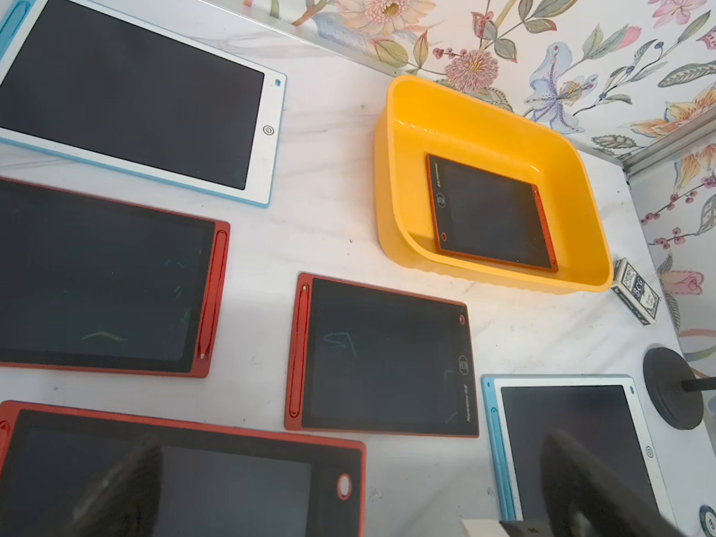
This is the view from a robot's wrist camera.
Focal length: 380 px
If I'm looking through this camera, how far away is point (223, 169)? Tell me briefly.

Point (223, 169) lies at roughly 41.2 centimetres from the camera.

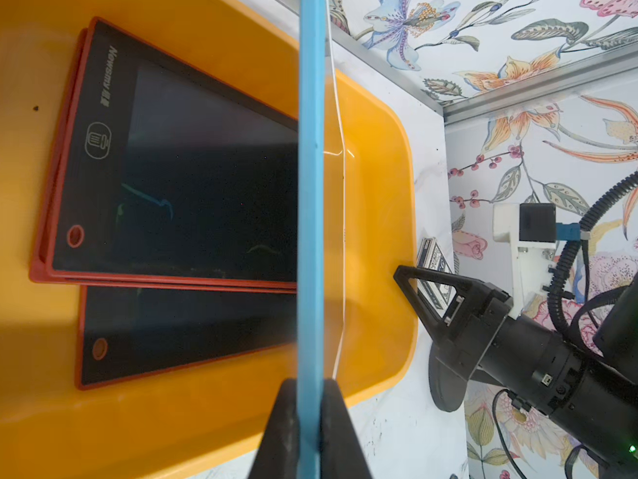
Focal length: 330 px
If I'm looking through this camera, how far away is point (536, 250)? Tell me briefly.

Point (536, 250) lies at roughly 28.3 centimetres from the camera.

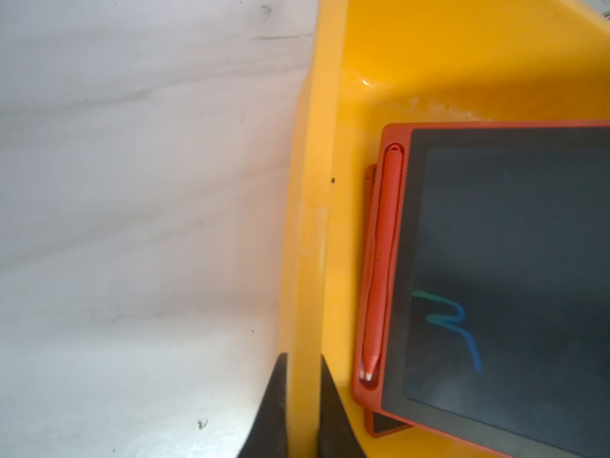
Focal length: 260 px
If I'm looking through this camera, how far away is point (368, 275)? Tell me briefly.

Point (368, 275) lies at roughly 13.0 centimetres from the camera.

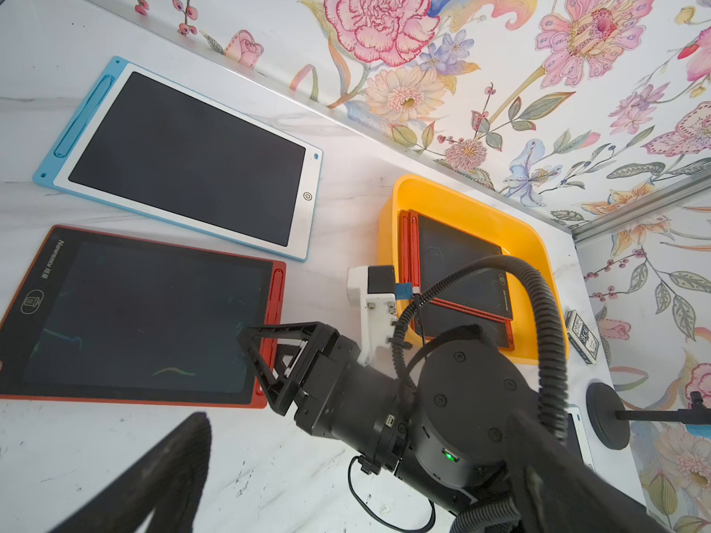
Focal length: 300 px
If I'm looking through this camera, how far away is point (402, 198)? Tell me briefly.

Point (402, 198) lies at roughly 48.9 centimetres from the camera.

